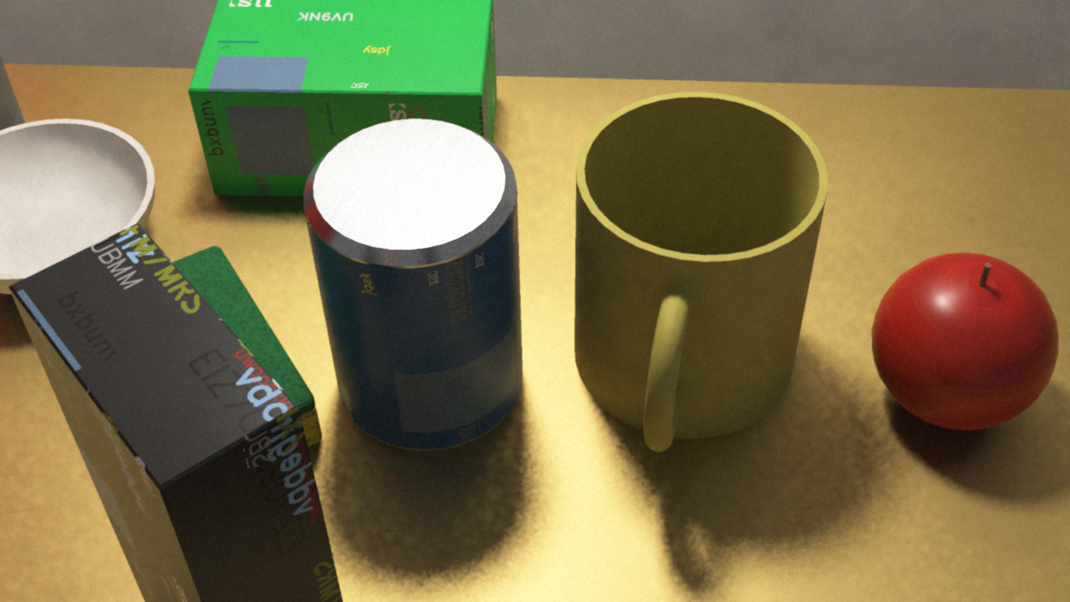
Guess how far the bowl at [67, 191] is from the lens. (in cm) Number only. Answer: 63
Can you tell me whether the mug at [726, 303] or the box at [333, 80] is closer to the camera? Answer: mug
If I drew a straight line from the spot at [683, 233] to the box at [333, 80], how long would it be? (in cm) Number only. Answer: 16
How far does the camera sit from the can at [419, 280]? (in cm) Number only. Answer: 46
I need the actual distance from the mug at [726, 303] to the spot at [636, 130], not the on-screen one. (in cm) Number only. Answer: 9
What depth would a depth sensor at the camera report for the spot at [683, 233]? (in cm) Number only. Answer: 58
Depth estimate for the spot at [101, 366], please. (in cm) Number only. Answer: 35
